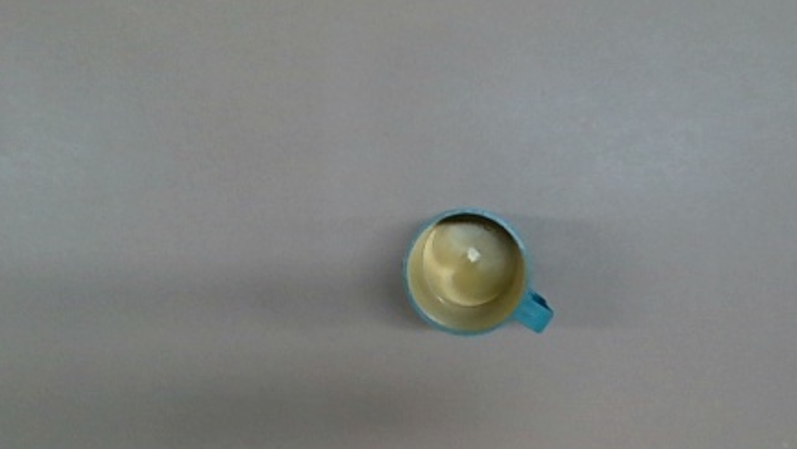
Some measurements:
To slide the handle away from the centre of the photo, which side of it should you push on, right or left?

left

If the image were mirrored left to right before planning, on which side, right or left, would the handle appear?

left

